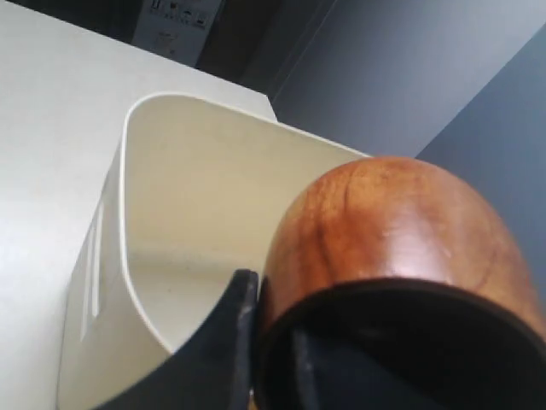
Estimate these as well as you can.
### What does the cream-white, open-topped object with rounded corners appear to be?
It appears to be a plastic bin or container.

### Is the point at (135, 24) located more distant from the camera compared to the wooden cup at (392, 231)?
Yes

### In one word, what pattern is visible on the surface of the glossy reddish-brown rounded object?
Woodgrain

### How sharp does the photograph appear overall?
The photograph appears somewhat soft and slightly blurred.

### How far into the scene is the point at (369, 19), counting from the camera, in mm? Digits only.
1006

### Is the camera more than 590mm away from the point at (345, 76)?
Yes

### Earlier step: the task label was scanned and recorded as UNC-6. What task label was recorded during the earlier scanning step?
UNC-6

